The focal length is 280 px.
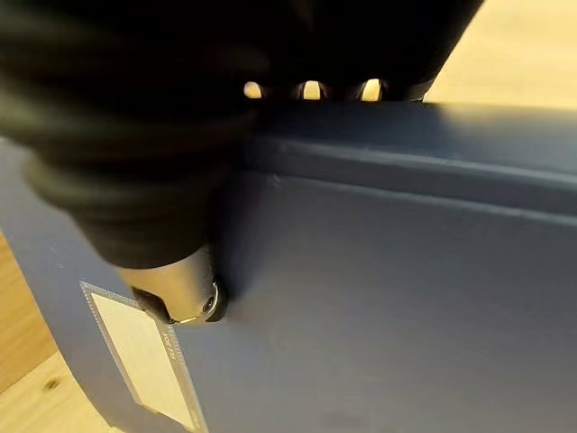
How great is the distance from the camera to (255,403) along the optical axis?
0.119 meters

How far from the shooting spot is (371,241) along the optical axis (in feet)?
0.246

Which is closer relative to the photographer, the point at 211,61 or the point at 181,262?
the point at 211,61

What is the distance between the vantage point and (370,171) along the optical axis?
68mm

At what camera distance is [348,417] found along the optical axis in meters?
0.102

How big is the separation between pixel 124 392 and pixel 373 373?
143 mm

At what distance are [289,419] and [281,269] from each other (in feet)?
0.225

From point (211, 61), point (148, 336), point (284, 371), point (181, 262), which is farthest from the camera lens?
point (148, 336)

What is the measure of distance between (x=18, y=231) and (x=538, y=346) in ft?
0.621

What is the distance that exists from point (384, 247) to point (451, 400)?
0.173 ft

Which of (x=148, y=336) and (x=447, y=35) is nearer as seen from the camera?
(x=447, y=35)

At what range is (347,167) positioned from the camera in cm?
6.8

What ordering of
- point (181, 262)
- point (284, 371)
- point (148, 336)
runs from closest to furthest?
1. point (181, 262)
2. point (284, 371)
3. point (148, 336)

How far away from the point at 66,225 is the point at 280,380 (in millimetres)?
101

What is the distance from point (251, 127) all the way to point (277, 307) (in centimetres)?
5.6

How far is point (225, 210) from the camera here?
0.085 meters

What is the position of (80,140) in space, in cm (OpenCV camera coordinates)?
(-3.7, -1.7, 5.5)

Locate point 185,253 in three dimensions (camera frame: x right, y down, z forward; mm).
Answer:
(-24, 6, 77)

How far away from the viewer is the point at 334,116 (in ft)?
0.246

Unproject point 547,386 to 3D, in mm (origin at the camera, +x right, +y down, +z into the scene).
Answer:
(71, 40, 72)

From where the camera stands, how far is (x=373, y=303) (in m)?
0.082

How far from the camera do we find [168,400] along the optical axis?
0.146m

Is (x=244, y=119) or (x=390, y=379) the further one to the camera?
(x=390, y=379)
